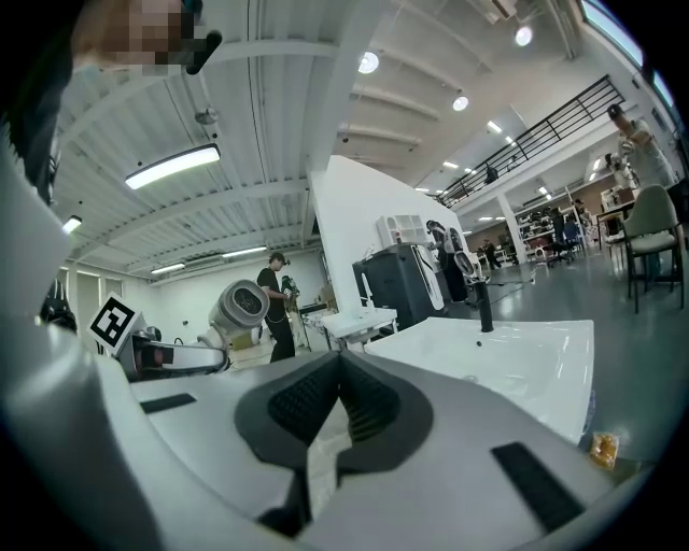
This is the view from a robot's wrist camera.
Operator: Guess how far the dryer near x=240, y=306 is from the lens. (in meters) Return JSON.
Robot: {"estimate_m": 0.19}
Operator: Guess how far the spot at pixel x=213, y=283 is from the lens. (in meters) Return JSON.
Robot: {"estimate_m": 3.98}
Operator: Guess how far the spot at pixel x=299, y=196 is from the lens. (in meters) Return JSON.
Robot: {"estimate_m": 2.83}
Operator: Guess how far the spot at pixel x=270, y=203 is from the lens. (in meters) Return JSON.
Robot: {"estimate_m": 2.80}
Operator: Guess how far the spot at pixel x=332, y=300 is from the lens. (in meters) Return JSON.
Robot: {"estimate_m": 2.75}
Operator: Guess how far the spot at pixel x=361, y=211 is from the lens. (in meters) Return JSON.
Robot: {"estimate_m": 3.06}
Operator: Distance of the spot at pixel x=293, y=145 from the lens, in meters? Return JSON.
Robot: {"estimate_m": 1.69}
